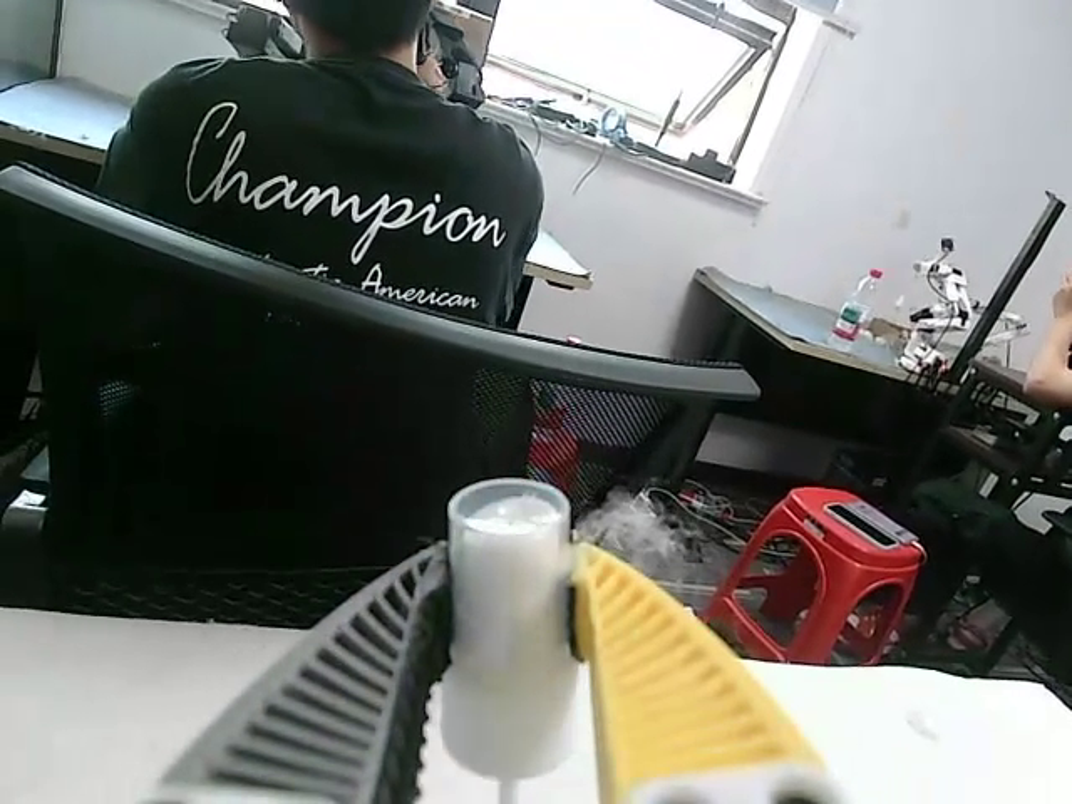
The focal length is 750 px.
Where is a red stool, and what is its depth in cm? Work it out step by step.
Pixel: (858, 553)
Opposite edges: (751, 541), (892, 632)
Size in pixels = √((892 - 751)² + (632 - 541)²) = 168 px
Real size ≈ 33.0 cm
Distance from the camera = focal length · real size / size in pixels = 750 · 33.0 / 168 = 147.3 cm
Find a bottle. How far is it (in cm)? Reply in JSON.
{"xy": [855, 317], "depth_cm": 197.9}
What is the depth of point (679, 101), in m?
2.149
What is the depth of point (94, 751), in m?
0.356
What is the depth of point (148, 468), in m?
0.590
